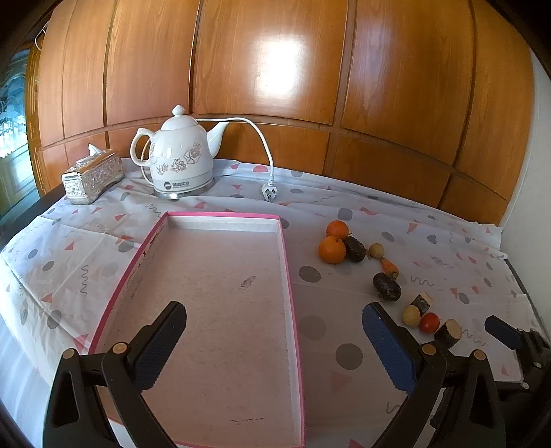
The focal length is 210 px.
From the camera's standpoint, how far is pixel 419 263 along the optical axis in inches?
12.83

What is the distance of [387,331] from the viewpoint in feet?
0.252

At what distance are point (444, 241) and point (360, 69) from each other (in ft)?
1.497

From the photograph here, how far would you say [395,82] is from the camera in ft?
1.115

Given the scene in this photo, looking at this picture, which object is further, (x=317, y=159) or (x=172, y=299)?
(x=317, y=159)

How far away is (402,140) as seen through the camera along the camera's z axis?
0.427 meters

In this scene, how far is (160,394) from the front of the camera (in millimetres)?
128

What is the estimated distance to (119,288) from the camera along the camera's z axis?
7.12 inches

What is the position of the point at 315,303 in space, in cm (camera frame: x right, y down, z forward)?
(4.9, 7.4, 23.5)

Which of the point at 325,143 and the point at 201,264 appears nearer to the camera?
the point at 201,264

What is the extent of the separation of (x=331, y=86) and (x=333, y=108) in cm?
5.7

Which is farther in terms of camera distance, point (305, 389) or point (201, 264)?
point (201, 264)

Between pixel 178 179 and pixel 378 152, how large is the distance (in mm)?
481

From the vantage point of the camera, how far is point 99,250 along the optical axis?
0.261m

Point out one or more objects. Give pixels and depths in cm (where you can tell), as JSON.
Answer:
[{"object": "pink-rimmed tray", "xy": [291, 286]}, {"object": "silver tissue box", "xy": [93, 174]}, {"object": "red tomato", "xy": [429, 322], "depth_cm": 20.0}, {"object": "white electric kettle", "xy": [181, 155], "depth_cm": 36.5}]

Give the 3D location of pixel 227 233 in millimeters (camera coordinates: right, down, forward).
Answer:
(-70, -11, 322)

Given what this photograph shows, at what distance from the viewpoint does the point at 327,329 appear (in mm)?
208

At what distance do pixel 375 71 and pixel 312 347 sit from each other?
1.855 ft
